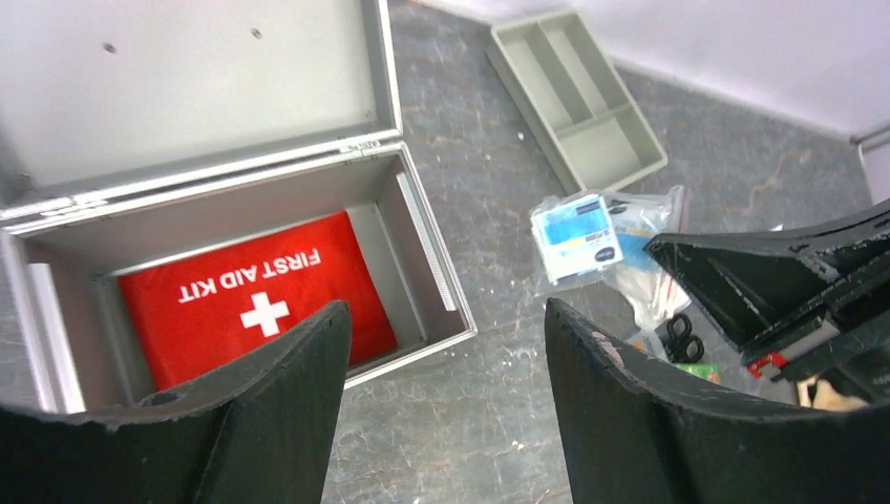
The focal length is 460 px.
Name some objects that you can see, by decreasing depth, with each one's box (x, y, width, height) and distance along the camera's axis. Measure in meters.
- gray storage box: [487, 12, 181, 182]; 0.575 m
- red first aid kit: [118, 212, 279, 178]; 0.357 m
- gray storage box: [0, 0, 476, 413]; 0.299 m
- clear plastic bag: [530, 192, 92, 103]; 0.296 m

